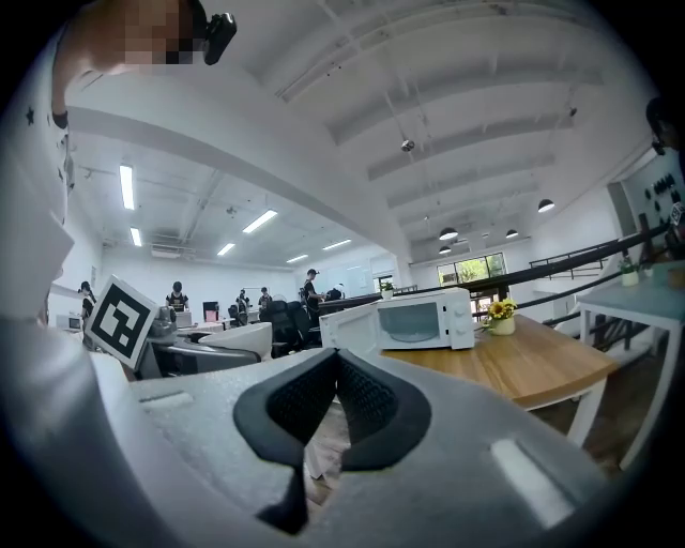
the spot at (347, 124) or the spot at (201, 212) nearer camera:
The spot at (347, 124).
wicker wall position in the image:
Not in frame.
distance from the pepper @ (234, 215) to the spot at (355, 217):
No pepper visible.
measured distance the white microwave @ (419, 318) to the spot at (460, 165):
4.22 m.
